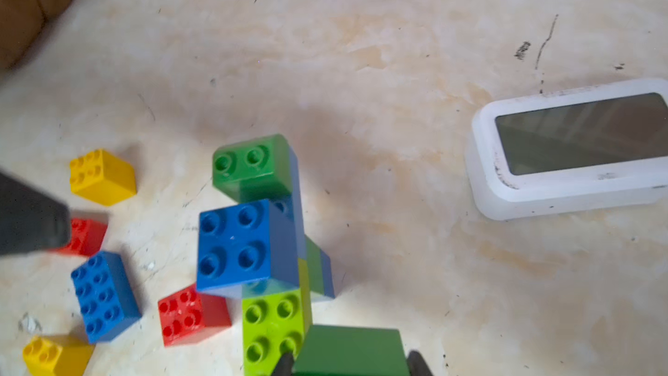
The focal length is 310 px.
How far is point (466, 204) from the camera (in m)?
0.252
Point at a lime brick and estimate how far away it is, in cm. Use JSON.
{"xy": [277, 316], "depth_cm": 14.9}
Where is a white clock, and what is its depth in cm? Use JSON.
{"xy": [610, 145], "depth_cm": 20.2}
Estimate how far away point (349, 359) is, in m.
0.089
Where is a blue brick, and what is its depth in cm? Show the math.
Location: (110, 311)
Endpoints: (91, 258), (117, 335)
Apparent size = sqrt((117 - 91)^2 + (335 - 258)^2) = 81 px
Actual size ≈ 6.7 cm
Depth = focal length * actual size / apparent size = 310 * 6.7 / 81 = 25.6 cm
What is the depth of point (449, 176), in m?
0.262
